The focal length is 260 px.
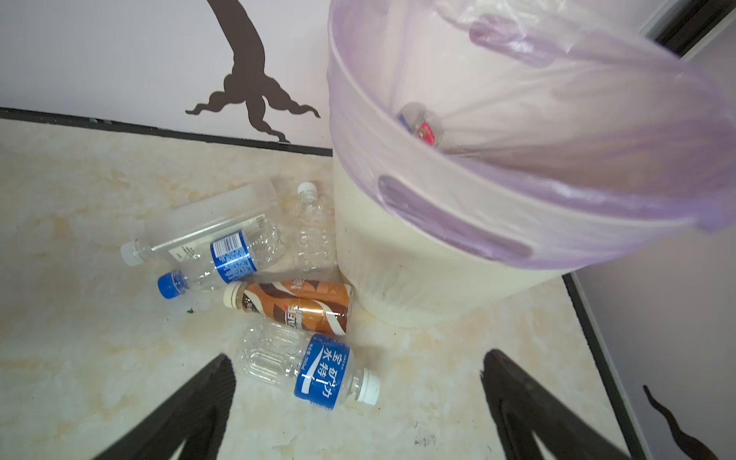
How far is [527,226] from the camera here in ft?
0.367

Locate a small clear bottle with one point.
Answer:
(311, 227)

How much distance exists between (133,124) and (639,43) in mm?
740

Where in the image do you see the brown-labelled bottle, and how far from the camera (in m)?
(298, 305), 0.308 m

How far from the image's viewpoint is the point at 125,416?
0.283 meters

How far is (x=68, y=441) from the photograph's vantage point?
0.268 metres

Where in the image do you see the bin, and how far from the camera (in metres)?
(397, 271), 0.214 metres

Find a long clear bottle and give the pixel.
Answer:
(215, 221)

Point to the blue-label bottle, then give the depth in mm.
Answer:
(315, 367), 272 mm

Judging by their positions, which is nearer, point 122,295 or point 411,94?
point 411,94

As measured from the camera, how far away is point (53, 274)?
34.6cm

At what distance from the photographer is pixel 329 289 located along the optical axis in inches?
12.57

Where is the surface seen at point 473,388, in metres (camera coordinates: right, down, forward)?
(0.152, 0.207, 0.334)

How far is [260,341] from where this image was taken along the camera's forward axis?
33.5 cm

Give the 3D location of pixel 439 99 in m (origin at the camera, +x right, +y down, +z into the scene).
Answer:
(0.105, -0.142, 0.328)

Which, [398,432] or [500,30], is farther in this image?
[398,432]

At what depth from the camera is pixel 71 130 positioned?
18.52 inches

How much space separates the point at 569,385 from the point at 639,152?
30.8 centimetres

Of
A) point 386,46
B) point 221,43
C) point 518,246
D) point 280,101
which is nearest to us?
point 518,246

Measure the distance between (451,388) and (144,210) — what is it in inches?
20.21

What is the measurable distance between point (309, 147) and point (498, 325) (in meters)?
0.450

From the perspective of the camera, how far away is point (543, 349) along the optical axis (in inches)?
14.52
